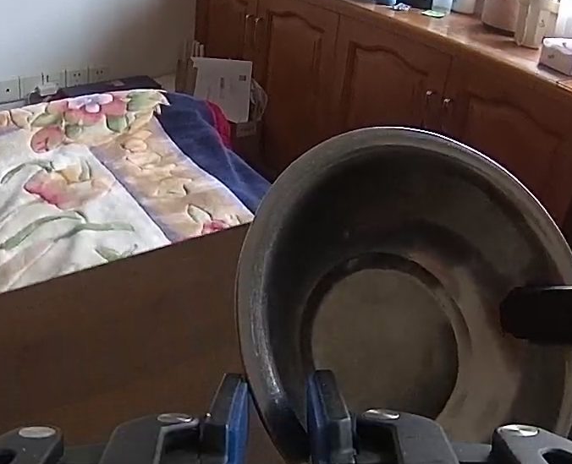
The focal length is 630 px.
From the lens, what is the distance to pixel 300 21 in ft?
5.683

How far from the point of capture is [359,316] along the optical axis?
205mm

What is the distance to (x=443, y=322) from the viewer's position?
21.2 cm

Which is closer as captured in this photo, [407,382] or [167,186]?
[407,382]

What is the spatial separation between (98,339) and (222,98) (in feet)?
5.663

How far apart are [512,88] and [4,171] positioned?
1.015 m

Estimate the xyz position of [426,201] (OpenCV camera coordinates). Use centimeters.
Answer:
(4.7, -1.0, 20.9)

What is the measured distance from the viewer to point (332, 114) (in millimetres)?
1722

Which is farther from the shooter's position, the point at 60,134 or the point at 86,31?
the point at 86,31

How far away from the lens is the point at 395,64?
1482mm

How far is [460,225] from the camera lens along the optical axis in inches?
8.29

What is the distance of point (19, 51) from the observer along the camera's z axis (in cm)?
185.9

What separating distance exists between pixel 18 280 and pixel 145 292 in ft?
1.583

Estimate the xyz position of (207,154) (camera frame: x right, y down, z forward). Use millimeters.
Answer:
(-152, -152, 1220)

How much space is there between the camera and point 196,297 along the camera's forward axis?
43.7 cm

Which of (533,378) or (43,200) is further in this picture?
(43,200)

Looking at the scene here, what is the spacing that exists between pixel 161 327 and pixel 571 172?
101.4cm

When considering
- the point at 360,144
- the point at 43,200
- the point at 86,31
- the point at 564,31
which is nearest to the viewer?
the point at 360,144

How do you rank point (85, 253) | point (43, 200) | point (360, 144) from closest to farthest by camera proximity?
point (360, 144) → point (85, 253) → point (43, 200)

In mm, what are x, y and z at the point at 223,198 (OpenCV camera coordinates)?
(-106, -57, 1072)

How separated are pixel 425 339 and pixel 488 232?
0.140 feet

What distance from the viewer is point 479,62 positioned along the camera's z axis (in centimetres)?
128.6

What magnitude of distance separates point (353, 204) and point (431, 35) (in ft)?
4.221
